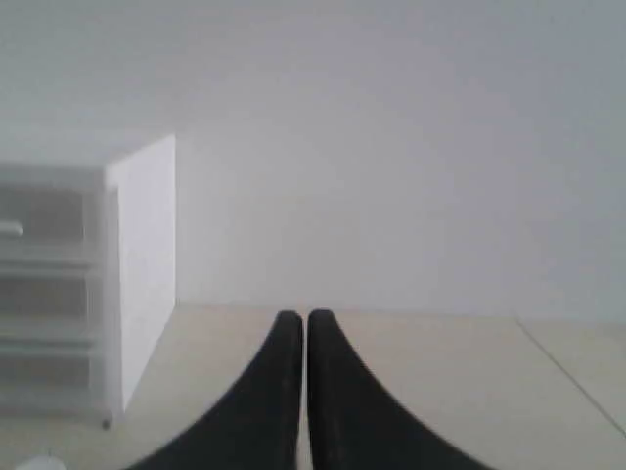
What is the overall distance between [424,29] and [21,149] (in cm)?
47.5

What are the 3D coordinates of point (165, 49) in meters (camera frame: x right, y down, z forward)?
(-0.181, -0.206, 0.604)

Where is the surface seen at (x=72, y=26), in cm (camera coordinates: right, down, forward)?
(-29.1, -22.9, 59.3)

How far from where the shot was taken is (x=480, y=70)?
24.59 inches

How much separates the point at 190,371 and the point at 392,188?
1.147 feet

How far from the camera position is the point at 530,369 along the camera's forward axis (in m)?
0.61

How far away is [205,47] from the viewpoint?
60.5 centimetres

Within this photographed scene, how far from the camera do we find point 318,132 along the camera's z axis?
640 millimetres

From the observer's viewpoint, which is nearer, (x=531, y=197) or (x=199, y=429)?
(x=199, y=429)

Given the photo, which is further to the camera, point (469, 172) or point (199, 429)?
point (469, 172)

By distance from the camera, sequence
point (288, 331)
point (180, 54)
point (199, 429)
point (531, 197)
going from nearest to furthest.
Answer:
point (199, 429) → point (288, 331) → point (180, 54) → point (531, 197)

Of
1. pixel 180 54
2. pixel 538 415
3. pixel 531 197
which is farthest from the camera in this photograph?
pixel 531 197

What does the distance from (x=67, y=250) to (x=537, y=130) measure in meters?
0.58

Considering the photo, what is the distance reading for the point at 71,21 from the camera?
1.938ft

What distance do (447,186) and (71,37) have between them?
518 millimetres

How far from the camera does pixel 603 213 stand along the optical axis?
689mm

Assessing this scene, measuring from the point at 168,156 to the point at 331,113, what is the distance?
0.704 feet

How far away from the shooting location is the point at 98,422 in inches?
18.48

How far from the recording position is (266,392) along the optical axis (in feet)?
0.26

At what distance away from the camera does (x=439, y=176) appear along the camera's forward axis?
664mm

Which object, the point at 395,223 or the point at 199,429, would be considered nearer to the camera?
the point at 199,429

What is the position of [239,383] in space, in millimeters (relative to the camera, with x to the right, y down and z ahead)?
(-12, 29, 83)

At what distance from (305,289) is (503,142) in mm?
341
